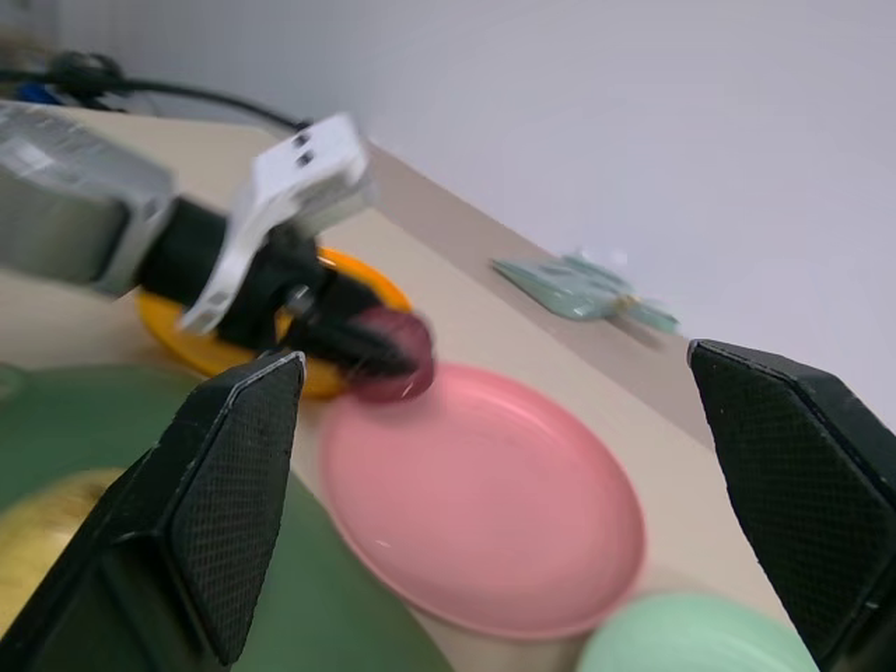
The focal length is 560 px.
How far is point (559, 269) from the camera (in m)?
0.649
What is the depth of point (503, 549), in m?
0.296
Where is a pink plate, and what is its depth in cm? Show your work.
Location: (514, 518)
Opposite edges: (325, 423), (634, 577)
Apparent size = sqrt((634 - 325)**2 + (577 - 423)**2) = 345 px
Physical size ~ 18.3 cm
Depth = focal length * physical size / apparent size = 560 * 18.3 / 345 = 29.7 cm
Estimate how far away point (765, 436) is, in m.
0.078
